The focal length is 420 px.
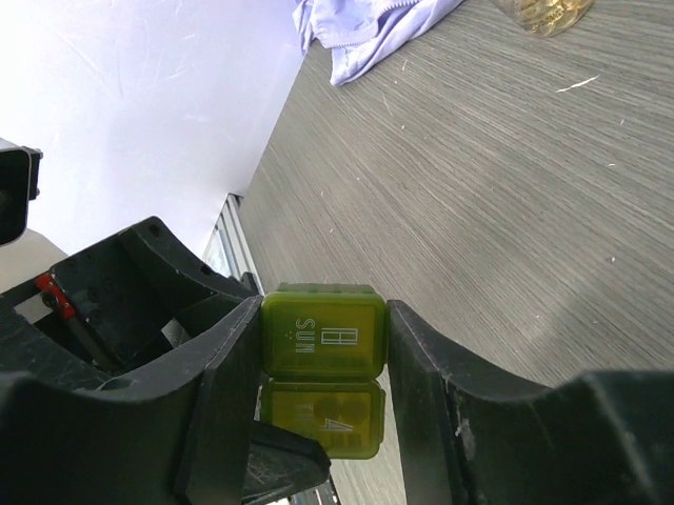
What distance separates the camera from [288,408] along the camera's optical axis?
5.26 inches

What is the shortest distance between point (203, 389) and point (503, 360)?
234mm

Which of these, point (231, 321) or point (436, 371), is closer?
point (436, 371)

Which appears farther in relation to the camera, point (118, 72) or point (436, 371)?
point (118, 72)

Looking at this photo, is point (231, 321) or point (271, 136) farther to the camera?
point (271, 136)

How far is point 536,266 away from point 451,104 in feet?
0.526

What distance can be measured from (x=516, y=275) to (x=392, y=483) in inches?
7.52

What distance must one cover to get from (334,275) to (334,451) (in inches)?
12.19

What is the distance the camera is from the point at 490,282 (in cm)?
28.4

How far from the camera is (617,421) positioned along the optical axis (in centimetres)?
3.2

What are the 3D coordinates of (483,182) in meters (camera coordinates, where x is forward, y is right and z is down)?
(0.302, 0.112, -0.055)

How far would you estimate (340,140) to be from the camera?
480 mm

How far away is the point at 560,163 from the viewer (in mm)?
256

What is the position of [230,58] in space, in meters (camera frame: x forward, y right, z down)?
(0.627, -0.154, -0.303)

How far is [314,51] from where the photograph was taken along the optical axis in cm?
57.9

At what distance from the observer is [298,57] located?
2.150 ft

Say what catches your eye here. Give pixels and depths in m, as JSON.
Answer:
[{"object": "translucent olive-green case", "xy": [321, 335], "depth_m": 0.131}]

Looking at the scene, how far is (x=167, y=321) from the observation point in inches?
7.98
